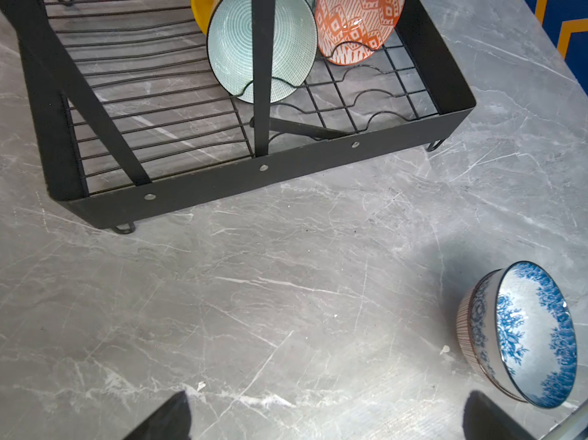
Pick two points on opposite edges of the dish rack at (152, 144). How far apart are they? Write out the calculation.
Real size ≈ 40.0 cm
Edges: (33, 116), (465, 116)
Size in pixels = 465 − 33 = 432 px
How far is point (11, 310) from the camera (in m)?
0.236
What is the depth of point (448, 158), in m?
0.388
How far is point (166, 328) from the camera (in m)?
0.258
